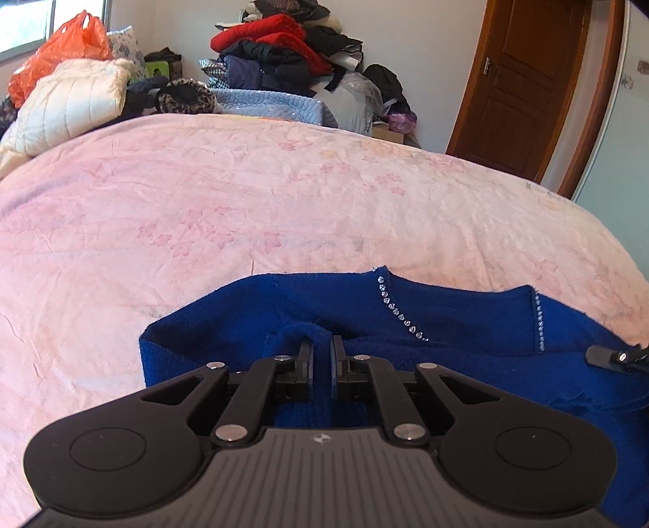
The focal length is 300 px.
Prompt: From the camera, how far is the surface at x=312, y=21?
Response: 1.312 m

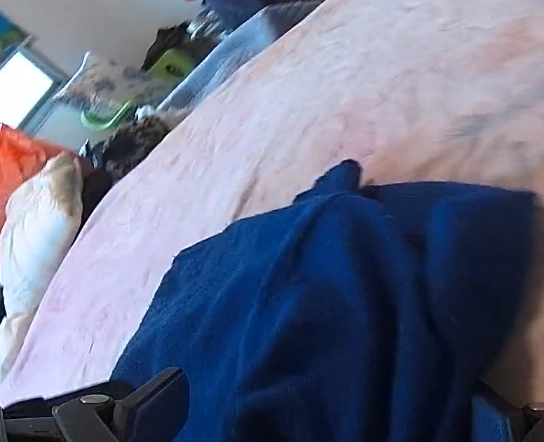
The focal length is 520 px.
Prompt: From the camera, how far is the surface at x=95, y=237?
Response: 0.814 m

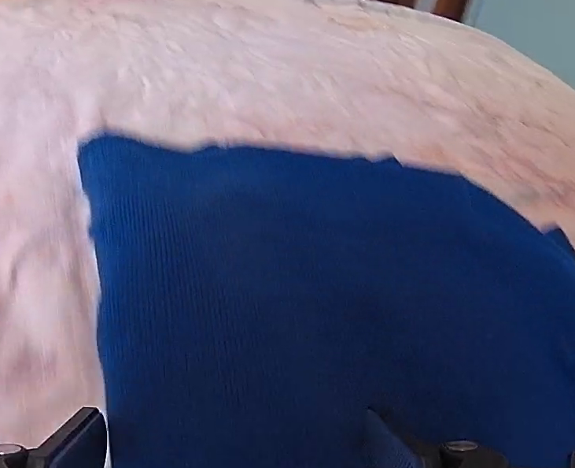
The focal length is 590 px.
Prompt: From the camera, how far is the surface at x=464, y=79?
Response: 0.518 m

